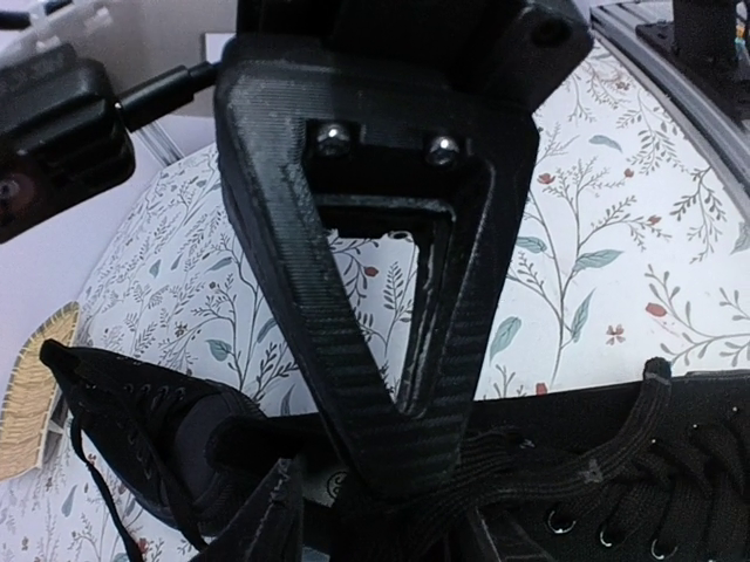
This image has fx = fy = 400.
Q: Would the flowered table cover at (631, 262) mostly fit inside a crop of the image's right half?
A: yes
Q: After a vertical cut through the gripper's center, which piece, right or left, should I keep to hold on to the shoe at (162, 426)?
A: left
